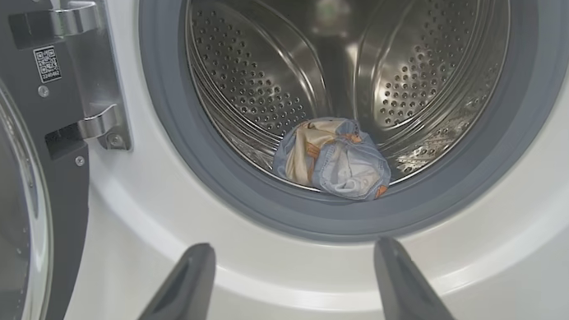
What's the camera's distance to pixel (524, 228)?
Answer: around 377 millimeters
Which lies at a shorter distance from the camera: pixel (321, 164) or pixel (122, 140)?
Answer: pixel (122, 140)
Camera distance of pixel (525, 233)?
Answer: around 377 millimeters
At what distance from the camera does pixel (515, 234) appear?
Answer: around 380 millimeters
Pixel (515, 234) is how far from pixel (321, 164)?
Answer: around 220 millimeters
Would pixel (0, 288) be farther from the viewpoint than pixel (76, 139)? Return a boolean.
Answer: false
